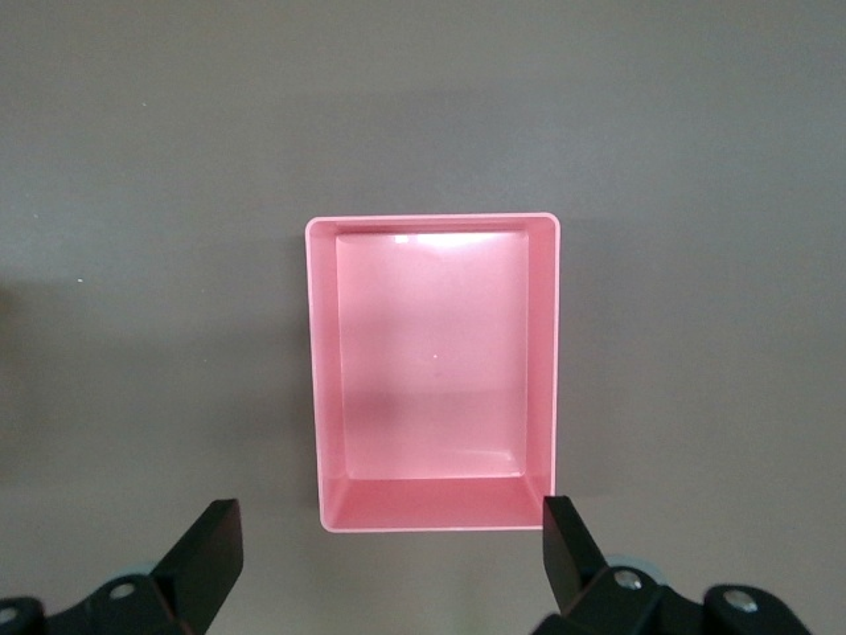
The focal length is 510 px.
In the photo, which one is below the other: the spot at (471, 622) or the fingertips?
the spot at (471, 622)

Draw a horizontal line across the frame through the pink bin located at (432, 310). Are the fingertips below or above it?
below

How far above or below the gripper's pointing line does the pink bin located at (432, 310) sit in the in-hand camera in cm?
up by 2.0 centimeters

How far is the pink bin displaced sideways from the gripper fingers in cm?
right by 2.3 centimeters

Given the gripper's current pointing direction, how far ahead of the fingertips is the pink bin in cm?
approximately 43.4 centimeters

